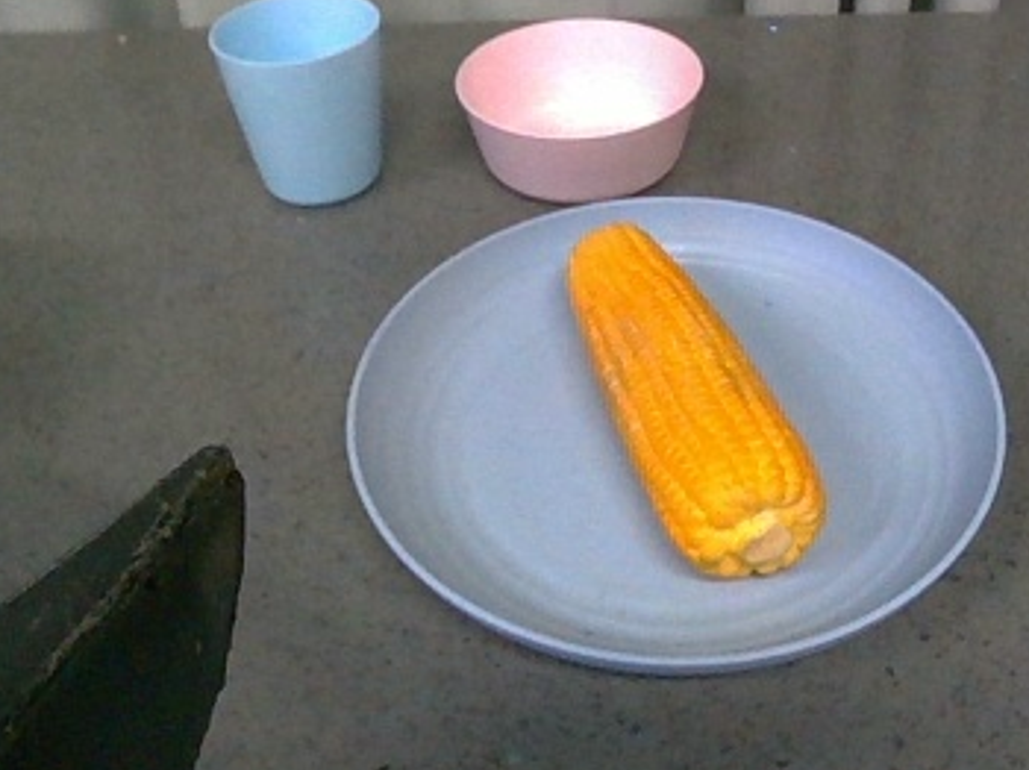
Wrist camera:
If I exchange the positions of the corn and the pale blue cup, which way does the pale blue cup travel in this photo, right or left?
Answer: right
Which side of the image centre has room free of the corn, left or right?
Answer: left
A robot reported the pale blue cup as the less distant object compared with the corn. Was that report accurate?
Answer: no
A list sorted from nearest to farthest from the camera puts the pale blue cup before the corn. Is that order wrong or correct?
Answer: wrong
